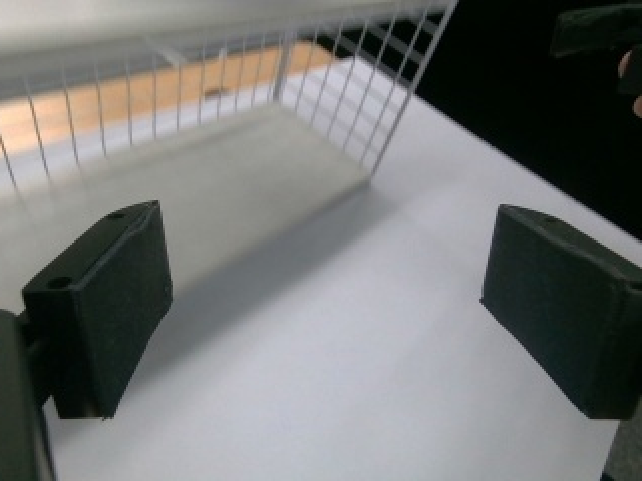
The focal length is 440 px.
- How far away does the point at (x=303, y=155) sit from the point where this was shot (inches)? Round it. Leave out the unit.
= 18
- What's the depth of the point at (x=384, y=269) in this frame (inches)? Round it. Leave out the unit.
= 16
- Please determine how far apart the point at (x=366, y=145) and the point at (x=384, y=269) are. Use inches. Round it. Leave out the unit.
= 7
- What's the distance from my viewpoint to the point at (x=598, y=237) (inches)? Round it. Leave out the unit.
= 21
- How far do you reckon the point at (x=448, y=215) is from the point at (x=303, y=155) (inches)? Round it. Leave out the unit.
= 7
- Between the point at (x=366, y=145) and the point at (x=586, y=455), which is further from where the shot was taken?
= point at (x=366, y=145)
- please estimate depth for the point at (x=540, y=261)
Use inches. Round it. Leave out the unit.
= 4
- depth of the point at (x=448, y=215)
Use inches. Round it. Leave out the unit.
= 19
